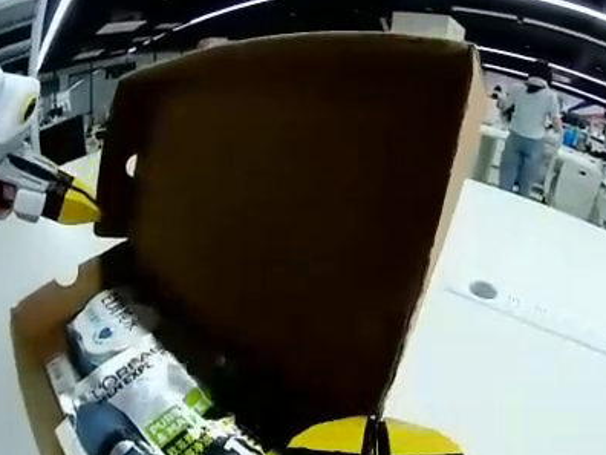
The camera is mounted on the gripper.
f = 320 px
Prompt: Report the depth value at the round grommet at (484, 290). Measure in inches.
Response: 14.8in.

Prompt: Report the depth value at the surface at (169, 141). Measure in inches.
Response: 8.3in.

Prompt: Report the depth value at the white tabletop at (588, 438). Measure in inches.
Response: 6.1in.

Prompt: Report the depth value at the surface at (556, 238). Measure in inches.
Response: 21.2in.

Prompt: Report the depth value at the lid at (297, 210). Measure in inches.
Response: 5.7in.

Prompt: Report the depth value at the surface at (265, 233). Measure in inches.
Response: 6.3in.

